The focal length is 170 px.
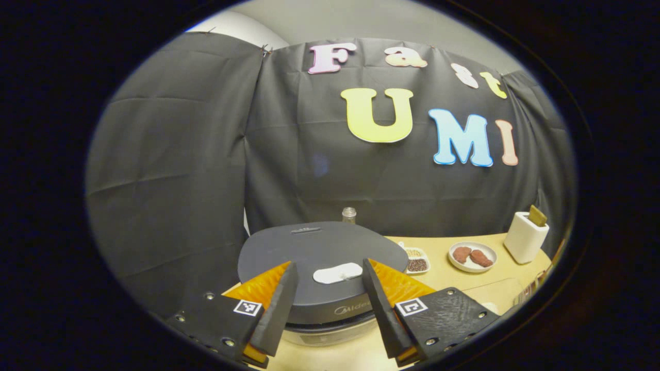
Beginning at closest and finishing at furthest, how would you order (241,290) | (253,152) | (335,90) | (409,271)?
(241,290), (409,271), (335,90), (253,152)

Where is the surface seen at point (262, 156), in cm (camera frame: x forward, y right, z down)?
(81.7, -35.7, -18.0)

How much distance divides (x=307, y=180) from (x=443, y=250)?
0.70m

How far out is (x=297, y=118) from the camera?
2.498 ft

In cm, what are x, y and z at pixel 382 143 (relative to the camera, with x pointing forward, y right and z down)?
(69.1, 23.8, -22.0)

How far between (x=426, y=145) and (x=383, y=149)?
217 millimetres

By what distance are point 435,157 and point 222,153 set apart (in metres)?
1.04

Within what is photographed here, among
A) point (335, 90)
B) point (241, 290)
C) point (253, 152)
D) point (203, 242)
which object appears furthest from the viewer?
point (253, 152)

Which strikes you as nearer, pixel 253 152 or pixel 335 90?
pixel 335 90

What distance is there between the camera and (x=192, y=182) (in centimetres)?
55.1

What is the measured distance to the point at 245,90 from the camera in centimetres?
76.4

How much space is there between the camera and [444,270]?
14.05 inches

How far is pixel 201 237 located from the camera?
0.57 metres

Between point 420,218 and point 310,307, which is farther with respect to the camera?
point 420,218

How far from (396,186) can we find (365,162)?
188mm

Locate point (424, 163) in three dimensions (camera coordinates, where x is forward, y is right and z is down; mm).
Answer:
(660, 434, -122)

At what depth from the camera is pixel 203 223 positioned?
59.3cm

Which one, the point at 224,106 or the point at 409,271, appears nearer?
the point at 409,271

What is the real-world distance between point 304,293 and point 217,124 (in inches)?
35.38

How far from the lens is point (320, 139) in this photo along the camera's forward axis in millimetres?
743

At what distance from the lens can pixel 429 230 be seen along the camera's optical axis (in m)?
0.68

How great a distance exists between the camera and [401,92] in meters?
0.62

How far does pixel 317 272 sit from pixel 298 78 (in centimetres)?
102.7
